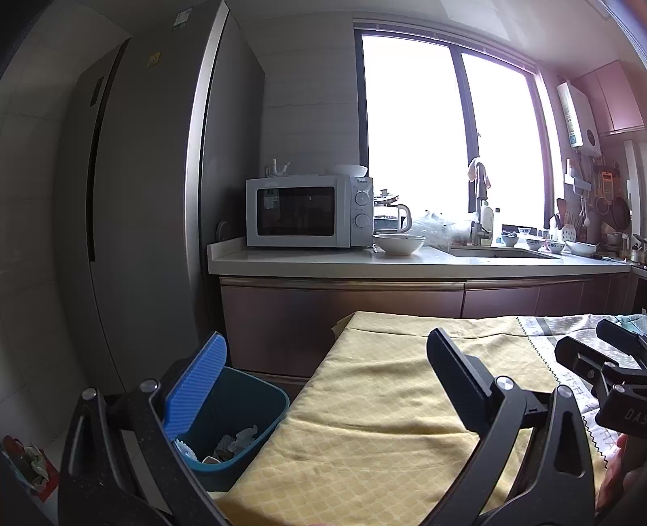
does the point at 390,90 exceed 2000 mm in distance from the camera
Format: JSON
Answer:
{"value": false}
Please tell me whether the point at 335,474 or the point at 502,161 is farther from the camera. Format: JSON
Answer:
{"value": "point at 502,161"}
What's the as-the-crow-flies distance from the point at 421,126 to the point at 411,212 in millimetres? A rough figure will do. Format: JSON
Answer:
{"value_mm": 570}
